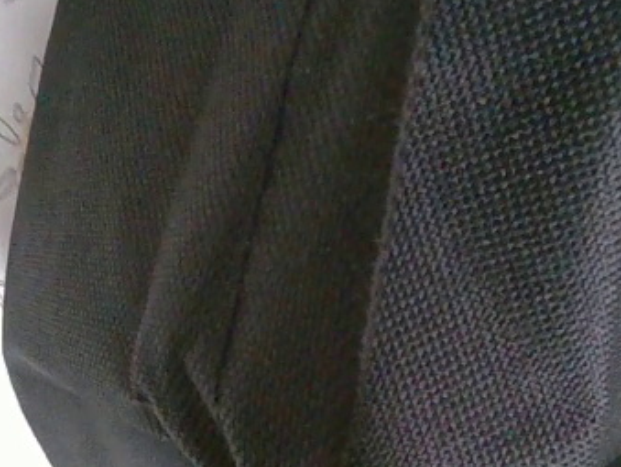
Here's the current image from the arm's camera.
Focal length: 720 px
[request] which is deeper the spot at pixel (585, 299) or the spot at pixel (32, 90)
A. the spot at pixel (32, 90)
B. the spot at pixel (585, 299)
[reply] A
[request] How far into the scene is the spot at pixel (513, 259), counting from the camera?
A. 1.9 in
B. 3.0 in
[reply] B
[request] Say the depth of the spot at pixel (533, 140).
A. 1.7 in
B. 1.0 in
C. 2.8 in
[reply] C
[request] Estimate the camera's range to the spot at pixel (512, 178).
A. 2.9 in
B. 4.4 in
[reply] A
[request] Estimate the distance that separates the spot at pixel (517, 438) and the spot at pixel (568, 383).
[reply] 0.4 in.
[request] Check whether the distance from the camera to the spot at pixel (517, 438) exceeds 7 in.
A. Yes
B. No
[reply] B
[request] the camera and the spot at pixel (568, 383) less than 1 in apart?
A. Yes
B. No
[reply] B
